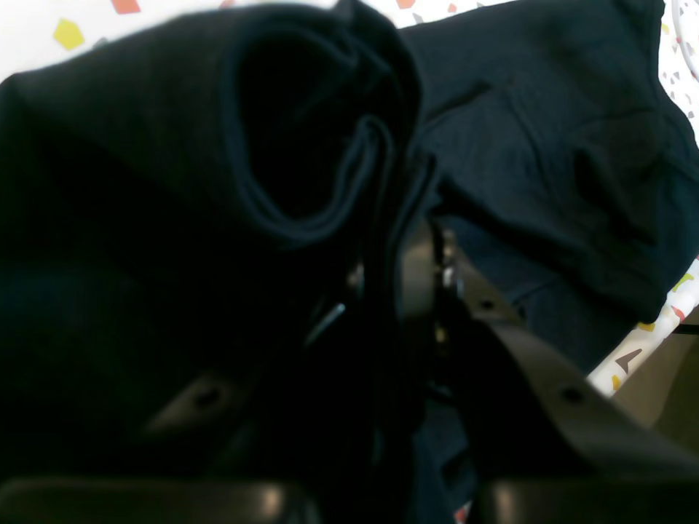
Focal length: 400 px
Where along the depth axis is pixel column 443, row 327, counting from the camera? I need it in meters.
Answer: 0.098 m
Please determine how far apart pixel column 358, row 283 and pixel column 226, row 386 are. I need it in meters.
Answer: 0.039 m
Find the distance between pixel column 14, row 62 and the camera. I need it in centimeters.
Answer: 15.7 cm
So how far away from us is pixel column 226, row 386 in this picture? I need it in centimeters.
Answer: 6.9 cm
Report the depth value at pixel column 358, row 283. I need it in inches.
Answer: 3.8 in
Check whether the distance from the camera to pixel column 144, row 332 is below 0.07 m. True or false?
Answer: False
